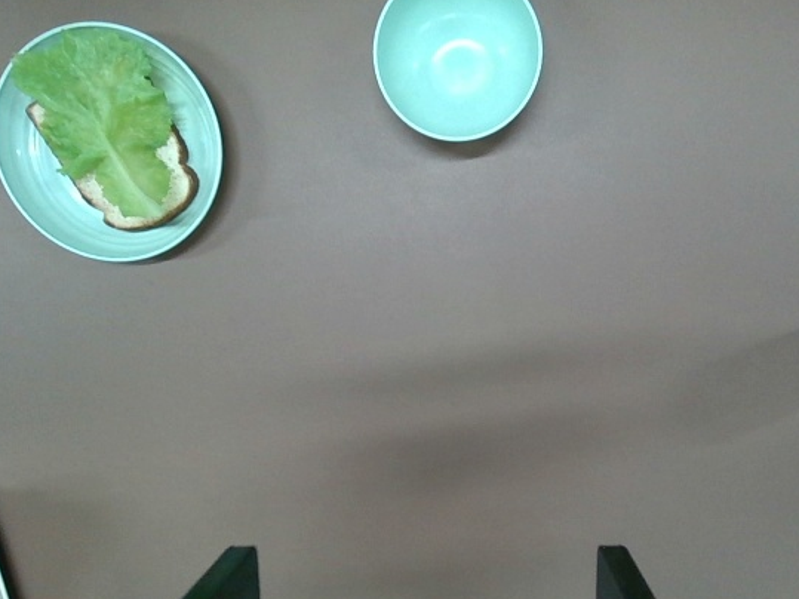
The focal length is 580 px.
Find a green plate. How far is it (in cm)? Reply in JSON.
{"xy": [48, 197], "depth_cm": 51.5}
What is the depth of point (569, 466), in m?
0.571
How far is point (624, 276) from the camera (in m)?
0.535
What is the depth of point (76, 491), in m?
0.580
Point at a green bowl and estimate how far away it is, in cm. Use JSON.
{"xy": [458, 45], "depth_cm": 49.4}
